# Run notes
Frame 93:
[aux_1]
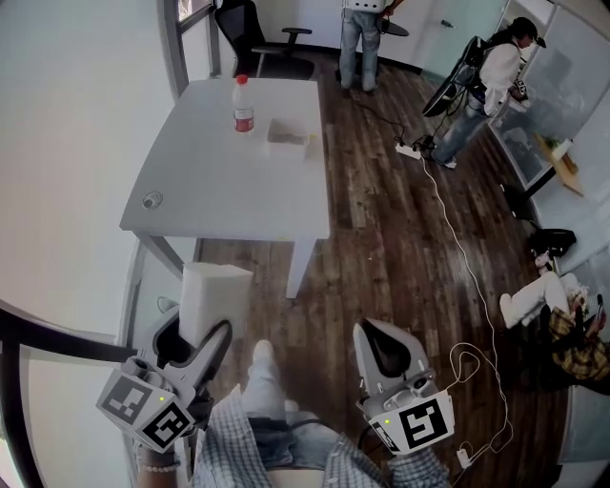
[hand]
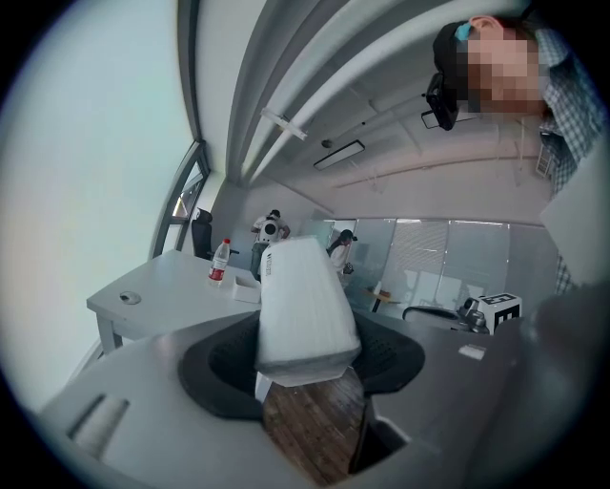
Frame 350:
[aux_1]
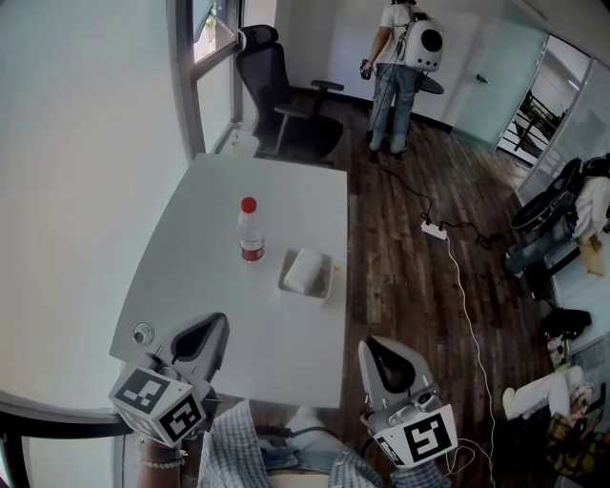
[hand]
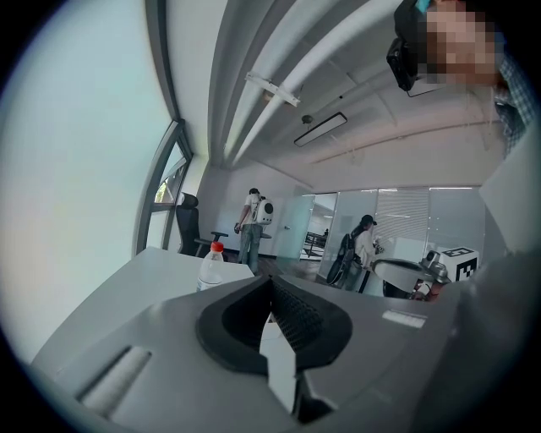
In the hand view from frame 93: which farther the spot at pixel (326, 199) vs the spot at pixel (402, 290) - The spot at pixel (326, 199).
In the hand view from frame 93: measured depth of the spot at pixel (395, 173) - 2.99 meters.
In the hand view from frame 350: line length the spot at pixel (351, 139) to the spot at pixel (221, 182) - 3.35 meters.
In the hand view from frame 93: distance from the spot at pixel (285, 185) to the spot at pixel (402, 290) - 3.67 meters.
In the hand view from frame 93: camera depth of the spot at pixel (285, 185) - 3.70 meters.
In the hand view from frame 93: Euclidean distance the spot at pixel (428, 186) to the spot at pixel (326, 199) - 2.84 meters.
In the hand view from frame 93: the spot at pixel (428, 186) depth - 2.30 meters.
